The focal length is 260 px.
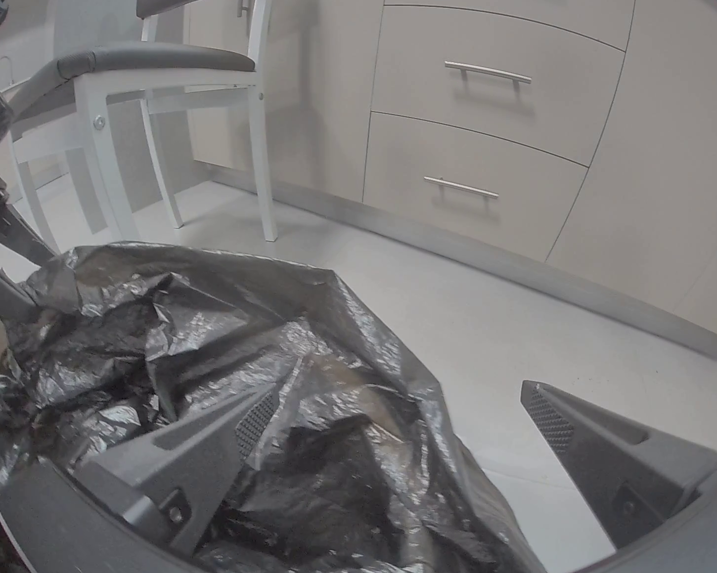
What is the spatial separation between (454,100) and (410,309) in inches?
16.51

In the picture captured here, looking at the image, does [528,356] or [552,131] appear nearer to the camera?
[552,131]

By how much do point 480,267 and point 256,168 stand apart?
60.2cm

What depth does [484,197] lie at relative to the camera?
17.92 inches

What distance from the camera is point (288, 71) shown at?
0.492m

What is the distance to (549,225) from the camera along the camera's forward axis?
413mm

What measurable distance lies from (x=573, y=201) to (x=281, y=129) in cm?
71.4

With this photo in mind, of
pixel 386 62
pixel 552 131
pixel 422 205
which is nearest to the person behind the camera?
pixel 552 131

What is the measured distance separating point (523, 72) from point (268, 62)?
599mm

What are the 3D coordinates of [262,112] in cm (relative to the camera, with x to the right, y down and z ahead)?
(-21.4, -35.9, 45.7)

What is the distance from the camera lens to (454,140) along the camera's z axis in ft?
1.375

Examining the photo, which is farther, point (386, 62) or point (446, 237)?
point (446, 237)

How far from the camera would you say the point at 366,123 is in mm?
488

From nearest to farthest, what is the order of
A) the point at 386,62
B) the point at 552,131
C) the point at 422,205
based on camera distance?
1. the point at 552,131
2. the point at 386,62
3. the point at 422,205

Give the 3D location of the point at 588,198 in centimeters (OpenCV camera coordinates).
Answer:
(42.5, -15.6, 34.1)

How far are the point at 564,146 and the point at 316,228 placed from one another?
0.638 meters

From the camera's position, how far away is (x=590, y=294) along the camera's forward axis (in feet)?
1.591

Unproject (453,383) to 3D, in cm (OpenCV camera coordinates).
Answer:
(15.2, 16.2, 39.2)

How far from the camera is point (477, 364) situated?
41.7 cm

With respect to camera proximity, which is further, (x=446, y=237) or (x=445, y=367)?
(x=446, y=237)

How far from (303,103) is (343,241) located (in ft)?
1.214

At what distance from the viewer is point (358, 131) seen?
1.666ft

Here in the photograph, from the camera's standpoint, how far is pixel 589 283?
0.474m
